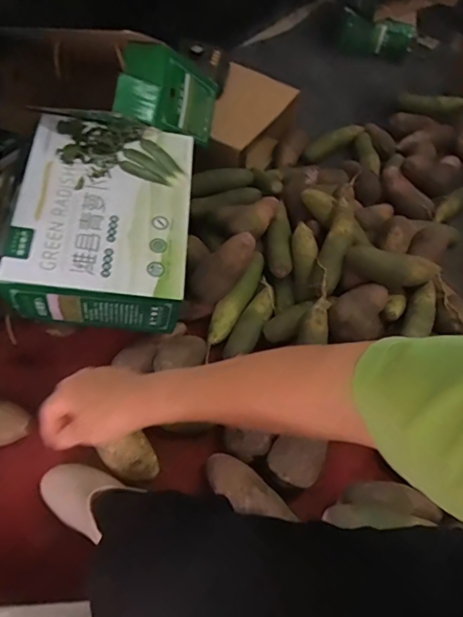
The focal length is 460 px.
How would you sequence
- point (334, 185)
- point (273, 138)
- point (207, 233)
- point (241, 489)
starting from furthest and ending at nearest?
point (273, 138) → point (334, 185) → point (207, 233) → point (241, 489)

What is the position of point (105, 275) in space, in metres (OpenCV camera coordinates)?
(-0.193, -0.050, 0.705)

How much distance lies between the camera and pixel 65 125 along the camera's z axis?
83.6 cm

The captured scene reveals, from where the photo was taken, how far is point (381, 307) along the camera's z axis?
2.912ft

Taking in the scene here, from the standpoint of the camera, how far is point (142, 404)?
1.238 feet

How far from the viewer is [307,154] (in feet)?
4.403

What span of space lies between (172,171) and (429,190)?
0.695 metres

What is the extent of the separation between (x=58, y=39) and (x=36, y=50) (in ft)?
0.164

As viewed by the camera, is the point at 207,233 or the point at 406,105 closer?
the point at 207,233

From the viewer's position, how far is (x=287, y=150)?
134.2 centimetres

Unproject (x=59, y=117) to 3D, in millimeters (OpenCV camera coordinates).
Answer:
(-313, -347, 834)

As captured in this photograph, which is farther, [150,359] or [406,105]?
[406,105]

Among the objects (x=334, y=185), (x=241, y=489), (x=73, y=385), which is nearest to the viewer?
(x=73, y=385)

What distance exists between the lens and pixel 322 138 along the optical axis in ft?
4.295

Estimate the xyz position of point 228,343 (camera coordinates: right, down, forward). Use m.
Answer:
(-0.006, 0.069, 0.901)

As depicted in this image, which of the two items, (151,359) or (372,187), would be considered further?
(372,187)

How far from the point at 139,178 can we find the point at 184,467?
0.494 meters

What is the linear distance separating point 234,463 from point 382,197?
0.826 metres

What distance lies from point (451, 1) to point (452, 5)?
0.058 feet

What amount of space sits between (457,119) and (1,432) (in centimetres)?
141.6

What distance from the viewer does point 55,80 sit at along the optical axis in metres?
0.952

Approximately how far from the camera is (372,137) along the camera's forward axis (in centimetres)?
135.8

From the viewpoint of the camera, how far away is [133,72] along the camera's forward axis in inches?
31.55
